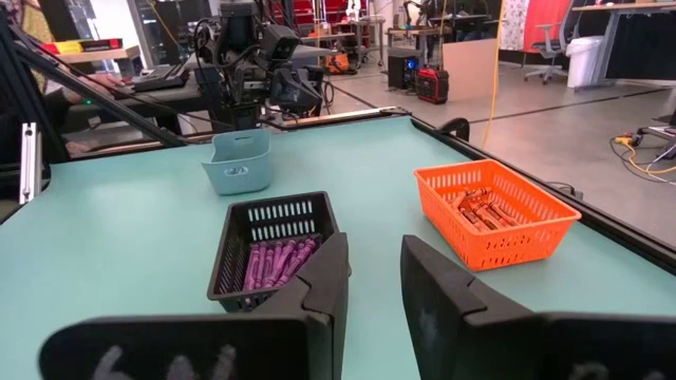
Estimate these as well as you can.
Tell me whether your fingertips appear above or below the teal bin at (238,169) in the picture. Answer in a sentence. In the picture, the fingertips are below the teal bin at (238,169).
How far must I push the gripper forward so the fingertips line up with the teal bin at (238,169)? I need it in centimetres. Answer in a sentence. The forward distance from the fingertips along the approach axis to the teal bin at (238,169) is 40.0 centimetres.
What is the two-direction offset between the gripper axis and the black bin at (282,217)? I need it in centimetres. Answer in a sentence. The in-plane displacement from the gripper axis to the black bin at (282,217) amounts to 8.1 centimetres left and 11.4 centimetres down.
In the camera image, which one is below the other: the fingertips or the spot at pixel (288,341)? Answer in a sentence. In the camera image, the spot at pixel (288,341) is below the fingertips.
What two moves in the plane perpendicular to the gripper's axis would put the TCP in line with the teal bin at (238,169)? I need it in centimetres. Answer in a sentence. Aligning the claw with the teal bin at (238,169) in the gripper's own frame takes 16.8 centimetres left and 9.5 centimetres down.
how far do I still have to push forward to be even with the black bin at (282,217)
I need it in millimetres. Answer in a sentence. To be level with the black bin at (282,217), the gripper must still advance 269 millimetres.
